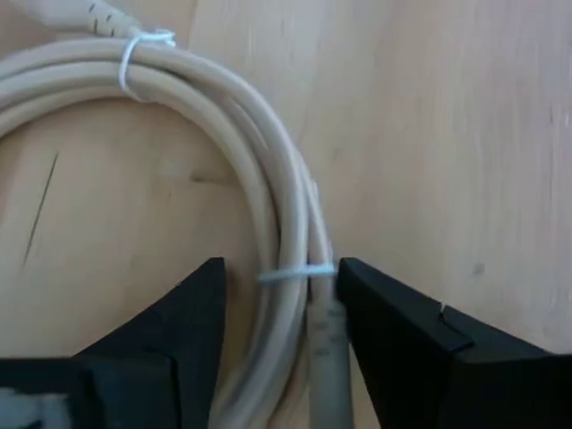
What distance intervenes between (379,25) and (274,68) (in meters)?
0.033

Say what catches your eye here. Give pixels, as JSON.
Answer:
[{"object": "beige HDMI cable coil", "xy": [56, 119]}, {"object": "tied strands", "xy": [287, 268]}]

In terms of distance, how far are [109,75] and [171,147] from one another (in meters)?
0.025

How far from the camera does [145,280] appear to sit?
0.330ft

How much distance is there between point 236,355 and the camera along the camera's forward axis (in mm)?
97

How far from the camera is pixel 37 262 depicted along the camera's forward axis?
10.1 centimetres

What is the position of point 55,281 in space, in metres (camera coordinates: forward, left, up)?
(0.100, 0.062, -0.018)

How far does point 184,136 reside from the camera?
108 millimetres

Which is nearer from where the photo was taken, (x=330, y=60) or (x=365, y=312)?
(x=365, y=312)

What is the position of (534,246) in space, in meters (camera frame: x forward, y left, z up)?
(0.102, -0.062, -0.008)

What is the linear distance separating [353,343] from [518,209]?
5.5 cm

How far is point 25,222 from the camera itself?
0.103 meters

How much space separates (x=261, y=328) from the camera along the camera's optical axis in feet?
0.306

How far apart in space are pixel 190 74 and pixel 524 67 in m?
0.092

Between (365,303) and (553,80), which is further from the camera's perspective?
(553,80)

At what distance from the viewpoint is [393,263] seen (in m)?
0.101

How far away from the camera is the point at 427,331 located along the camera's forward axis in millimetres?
70
